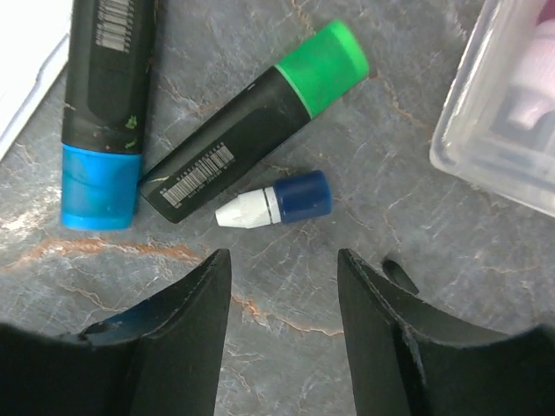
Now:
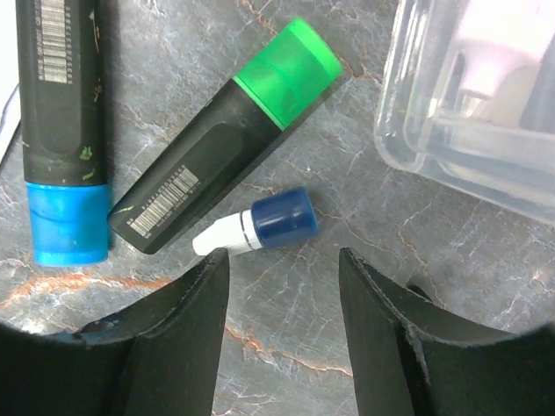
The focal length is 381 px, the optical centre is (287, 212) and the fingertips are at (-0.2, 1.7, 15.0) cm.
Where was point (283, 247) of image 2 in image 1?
[292, 222]
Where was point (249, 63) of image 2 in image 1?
[290, 54]
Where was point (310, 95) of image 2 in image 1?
[339, 90]
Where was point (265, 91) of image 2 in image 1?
[304, 83]
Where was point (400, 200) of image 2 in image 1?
[388, 187]
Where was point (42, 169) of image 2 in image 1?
[86, 134]
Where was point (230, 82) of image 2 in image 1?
[272, 69]
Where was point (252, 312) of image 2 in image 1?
[254, 280]
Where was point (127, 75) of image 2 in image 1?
[170, 47]
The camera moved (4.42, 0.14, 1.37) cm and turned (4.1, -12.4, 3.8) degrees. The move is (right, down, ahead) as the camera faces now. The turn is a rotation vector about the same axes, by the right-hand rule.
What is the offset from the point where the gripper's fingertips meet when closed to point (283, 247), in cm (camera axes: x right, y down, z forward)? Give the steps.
Match in image 1: (292, 222)
Lens distortion: small
Corrected for the turn = (292, 222) rotated by (-4.1, 12.4, -3.8) degrees = (378, 247)
Disparity in x = 378 - 283 = 95 px
Pixels from centre = 378 - 287 = 91 px
Depth = (focal length * move right - pixels from centre * move ahead) / disparity = (381 * 4.42 - 91 * 1.37) / 95 = (1684.02 - 124.67) / 95 = 1559.35 / 95 = 16.4 cm
Right of the camera = (x - centre x) * depth / focal length = (283 - 287) * 16.4 / 381 = -0.2 cm
Down from the camera = (y - centre y) * depth / focal length = (247 - 212) * 16.4 / 381 = 1.5 cm
Offset = (right, down, depth) - fingertips = (-0.2, 1.5, 16.4) - (-0.2, 1.7, 15.0) = (0.0, -0.2, 1.4) cm
Would the fingertips close on that exact spot? maybe
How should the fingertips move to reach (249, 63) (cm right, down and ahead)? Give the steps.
Match in image 1: (290, 54)
Lens distortion: small
Corrected for the turn = (290, 54) rotated by (-4.1, 12.4, -3.8) degrees = (363, 79)
Disparity in x = 363 - 249 = 114 px
Pixels from centre = 363 - 287 = 76 px
Depth = (focal length * move right - pixels from centre * move ahead) / disparity = (381 * 4.42 - 76 * 1.37) / 114 = (1684.02 - 104.12) / 114 = 1579.9 / 114 = 13.9 cm
Right of the camera = (x - centre x) * depth / focal length = (249 - 287) * 13.9 / 381 = -1.4 cm
Down from the camera = (y - centre y) * depth / focal length = (63 - 212) * 13.9 / 381 = -5.4 cm
Offset = (right, down, depth) - fingertips = (-1.4, -5.4, 13.9) - (-0.2, 1.7, 15.0) = (-1.2, -7.1, -1.1) cm
Would the fingertips close on that exact spot? no
